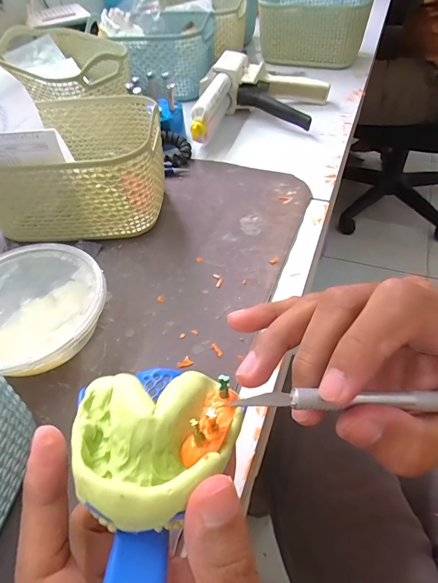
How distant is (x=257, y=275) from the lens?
0.296m

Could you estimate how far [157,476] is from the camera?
12.9 cm

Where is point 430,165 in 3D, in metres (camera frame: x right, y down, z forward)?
(0.837, -0.499, 1.452)

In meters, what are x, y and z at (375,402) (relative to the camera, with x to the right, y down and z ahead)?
(0.059, 0.042, 0.138)

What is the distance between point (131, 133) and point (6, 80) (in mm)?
113

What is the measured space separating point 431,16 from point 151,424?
132.8 cm

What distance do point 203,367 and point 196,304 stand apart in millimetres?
54

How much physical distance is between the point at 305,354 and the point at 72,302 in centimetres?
17.3

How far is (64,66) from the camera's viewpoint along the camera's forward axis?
505 mm

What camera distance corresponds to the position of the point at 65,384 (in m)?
0.244

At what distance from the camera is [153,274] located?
304 mm

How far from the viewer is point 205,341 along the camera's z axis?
0.846ft

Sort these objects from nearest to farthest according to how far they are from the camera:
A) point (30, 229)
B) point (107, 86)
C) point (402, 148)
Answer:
point (30, 229) → point (107, 86) → point (402, 148)

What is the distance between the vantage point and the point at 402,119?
118.8 cm

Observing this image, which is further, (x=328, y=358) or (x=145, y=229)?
(x=145, y=229)

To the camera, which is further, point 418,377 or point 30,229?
point 30,229

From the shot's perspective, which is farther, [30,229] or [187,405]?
[30,229]

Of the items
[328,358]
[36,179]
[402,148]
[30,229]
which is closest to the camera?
[328,358]

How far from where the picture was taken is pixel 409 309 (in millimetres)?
125

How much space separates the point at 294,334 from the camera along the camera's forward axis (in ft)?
0.523

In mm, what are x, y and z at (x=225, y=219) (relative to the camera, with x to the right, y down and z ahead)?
(7, -68, 346)

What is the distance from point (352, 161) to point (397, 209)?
1.177 ft

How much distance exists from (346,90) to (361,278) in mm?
893
